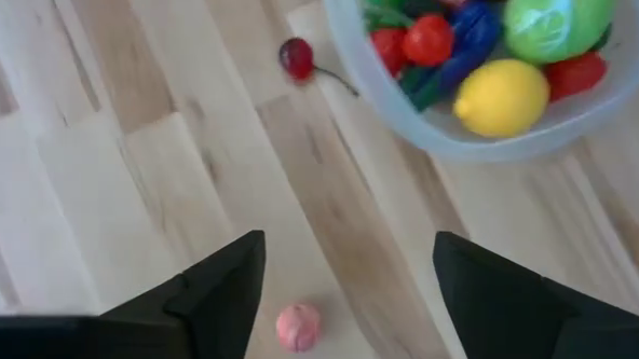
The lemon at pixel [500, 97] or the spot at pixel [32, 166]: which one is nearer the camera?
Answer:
the lemon at pixel [500, 97]
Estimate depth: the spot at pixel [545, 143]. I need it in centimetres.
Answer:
19.6 centimeters
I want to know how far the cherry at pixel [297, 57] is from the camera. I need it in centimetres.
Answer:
21.3 centimeters
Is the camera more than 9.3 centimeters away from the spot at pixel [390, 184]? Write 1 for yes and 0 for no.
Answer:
1
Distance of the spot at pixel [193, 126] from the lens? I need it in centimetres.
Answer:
22.0 centimeters
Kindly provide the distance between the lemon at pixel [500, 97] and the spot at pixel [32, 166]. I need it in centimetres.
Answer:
27.5 centimeters
